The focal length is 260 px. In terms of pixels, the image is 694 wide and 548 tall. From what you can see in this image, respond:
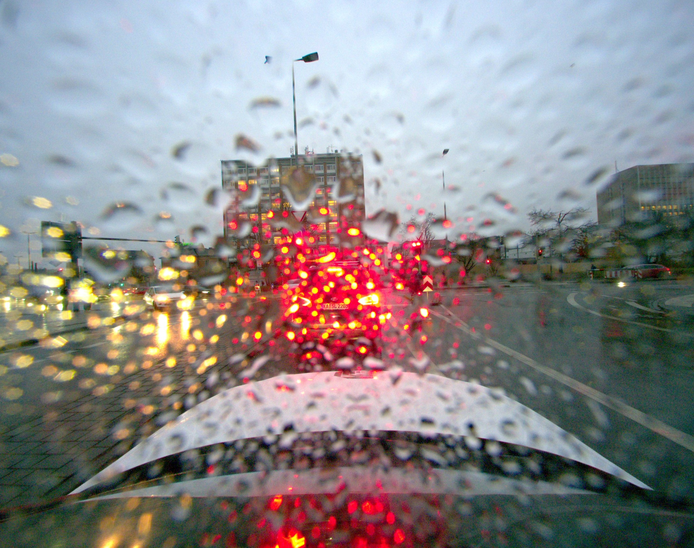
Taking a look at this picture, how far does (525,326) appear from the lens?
22.7 ft

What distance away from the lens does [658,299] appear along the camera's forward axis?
34.6ft

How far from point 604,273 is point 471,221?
19655 millimetres

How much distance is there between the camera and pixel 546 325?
6.98 m

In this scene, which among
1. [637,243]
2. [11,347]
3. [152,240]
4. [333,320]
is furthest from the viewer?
[637,243]

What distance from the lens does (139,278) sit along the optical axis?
202 ft

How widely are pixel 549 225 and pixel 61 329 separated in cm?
5913

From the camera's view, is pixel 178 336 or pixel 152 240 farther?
pixel 152 240

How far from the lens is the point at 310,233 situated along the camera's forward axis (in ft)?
42.1

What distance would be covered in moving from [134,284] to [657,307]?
8108cm

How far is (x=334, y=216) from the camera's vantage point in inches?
509

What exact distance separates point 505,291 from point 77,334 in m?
20.1

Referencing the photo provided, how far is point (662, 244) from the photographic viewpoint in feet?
172

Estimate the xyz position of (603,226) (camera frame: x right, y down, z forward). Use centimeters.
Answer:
(2162, -388, 2236)

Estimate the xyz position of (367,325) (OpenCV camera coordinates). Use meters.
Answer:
(0.29, 0.98, 4.84)

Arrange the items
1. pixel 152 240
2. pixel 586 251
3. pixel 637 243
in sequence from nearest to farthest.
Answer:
pixel 152 240 < pixel 586 251 < pixel 637 243

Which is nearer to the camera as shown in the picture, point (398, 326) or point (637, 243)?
point (398, 326)

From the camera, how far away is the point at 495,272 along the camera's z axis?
48.5 meters

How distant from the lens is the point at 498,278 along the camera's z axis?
4082cm

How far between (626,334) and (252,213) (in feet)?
43.6

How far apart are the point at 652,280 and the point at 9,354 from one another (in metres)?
35.6

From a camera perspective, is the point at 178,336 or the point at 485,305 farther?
the point at 178,336

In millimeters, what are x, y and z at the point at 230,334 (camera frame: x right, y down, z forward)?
(-2883, 1458, 6181)
